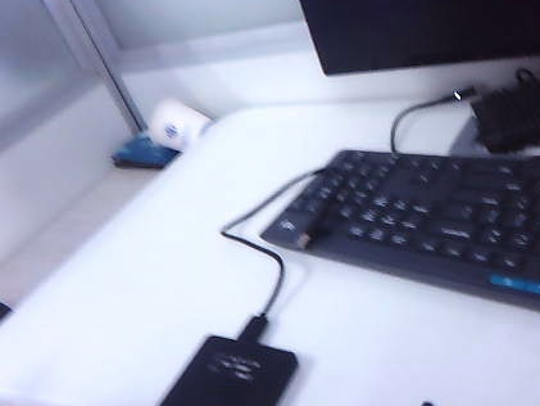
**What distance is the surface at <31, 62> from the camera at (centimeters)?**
It's roughly 85.4 cm from the lens.

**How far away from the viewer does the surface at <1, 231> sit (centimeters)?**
81.1 cm.

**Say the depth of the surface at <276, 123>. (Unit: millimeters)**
743 mm.

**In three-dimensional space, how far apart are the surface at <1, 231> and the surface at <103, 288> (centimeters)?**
About 31.7 cm.

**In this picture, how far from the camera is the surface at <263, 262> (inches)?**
Around 20.3 in.

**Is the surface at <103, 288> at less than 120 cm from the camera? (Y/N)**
Y

